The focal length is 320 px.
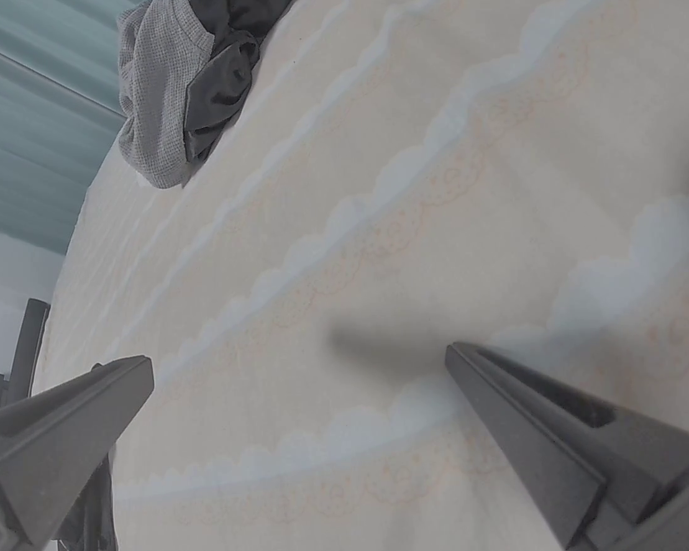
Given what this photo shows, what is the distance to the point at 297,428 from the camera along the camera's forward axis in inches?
4.97

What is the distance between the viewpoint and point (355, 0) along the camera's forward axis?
0.167m

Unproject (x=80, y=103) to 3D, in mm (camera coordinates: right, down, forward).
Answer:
(-1386, -846, 1173)

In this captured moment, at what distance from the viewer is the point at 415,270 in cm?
11.0

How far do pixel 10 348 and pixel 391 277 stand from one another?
10.449 feet

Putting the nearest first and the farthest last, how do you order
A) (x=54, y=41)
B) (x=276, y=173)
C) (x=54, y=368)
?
(x=276, y=173) → (x=54, y=368) → (x=54, y=41)

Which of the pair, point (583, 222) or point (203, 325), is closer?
point (583, 222)

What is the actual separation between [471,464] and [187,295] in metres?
0.199

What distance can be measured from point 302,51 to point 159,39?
5.25 inches

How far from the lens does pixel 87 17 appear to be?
0.833 m

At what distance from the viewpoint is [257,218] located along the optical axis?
180 mm

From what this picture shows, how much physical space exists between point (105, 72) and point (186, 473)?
1.779 m

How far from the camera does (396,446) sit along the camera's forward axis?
100 millimetres

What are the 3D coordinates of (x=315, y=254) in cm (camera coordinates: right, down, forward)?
(-1.3, -0.9, 14.2)

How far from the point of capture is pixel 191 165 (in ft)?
0.924

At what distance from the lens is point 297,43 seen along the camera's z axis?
204 millimetres

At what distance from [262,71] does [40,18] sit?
1.655m

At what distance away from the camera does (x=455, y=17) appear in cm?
11.4

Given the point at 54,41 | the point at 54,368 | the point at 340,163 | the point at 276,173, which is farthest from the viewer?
the point at 54,41

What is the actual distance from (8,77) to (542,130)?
6.973ft

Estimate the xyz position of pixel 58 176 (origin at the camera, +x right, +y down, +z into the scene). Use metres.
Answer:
(-1.832, -0.550, 1.506)

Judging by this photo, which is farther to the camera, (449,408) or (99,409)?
(449,408)
